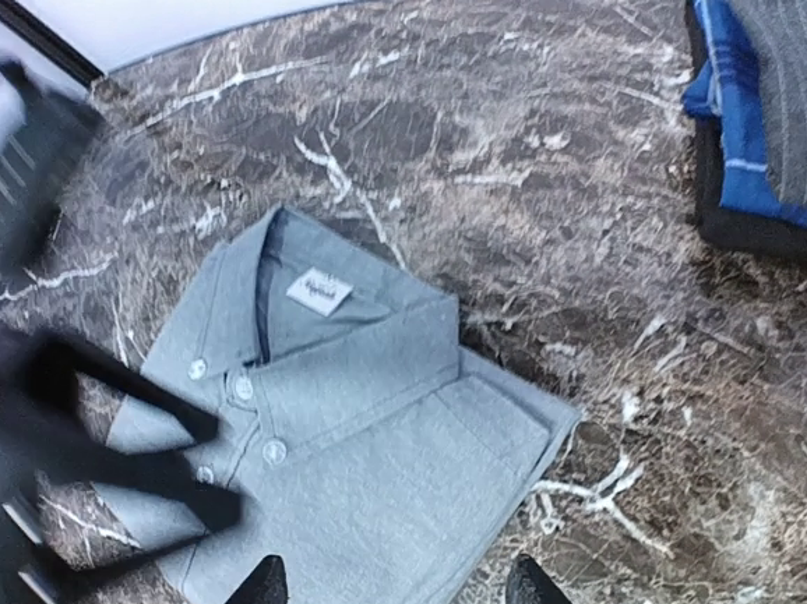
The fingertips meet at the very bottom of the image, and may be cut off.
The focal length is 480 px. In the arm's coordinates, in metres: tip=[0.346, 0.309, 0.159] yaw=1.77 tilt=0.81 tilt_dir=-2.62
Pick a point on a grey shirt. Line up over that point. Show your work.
Grey shirt: pixel (384, 452)
Going straight down, the gripper lands at: (485, 525)
Offset right in the image: about -0.047 m
Offset up in the image: about 0.036 m
Image right, in the arm's axes = (cos(yaw), sin(yaw)) = (cos(1.77), sin(1.77)) = (-0.198, 0.980)
Image up, in the arm's axes = (-sin(yaw), cos(yaw)) = (-0.980, -0.198)
Move = offset right * image right + offset up * image up = -0.047 * (-0.198, 0.980) + 0.036 * (-0.980, -0.198) = (-0.026, -0.053) m
Goal = tip + move = (0.346, 0.309) + (-0.026, -0.053) = (0.320, 0.256) m
Distance to move = sqrt((-0.026)^2 + (-0.053)^2) = 0.059 m
Already lined up (within 0.02 m)? 0.059 >= 0.02, so no
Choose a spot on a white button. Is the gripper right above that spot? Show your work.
White button: pixel (275, 449)
Going straight down, the gripper lands at: (485, 525)
Offset right in the image: about -0.105 m
Offset up in the image: about 0.037 m
Image right, in the arm's axes = (cos(yaw), sin(yaw)) = (cos(1.77), sin(1.77)) = (-0.198, 0.980)
Image up, in the arm's axes = (-sin(yaw), cos(yaw)) = (-0.980, -0.198)
Move = offset right * image right + offset up * image up = -0.105 * (-0.198, 0.980) + 0.037 * (-0.980, -0.198) = (-0.015, -0.110) m
Goal = tip + move = (0.346, 0.309) + (-0.015, -0.110) = (0.331, 0.199) m
Distance to move = sqrt((-0.015)^2 + (-0.110)^2) = 0.111 m
Lined up (within 0.02 m)? 0.111 >= 0.02, so no
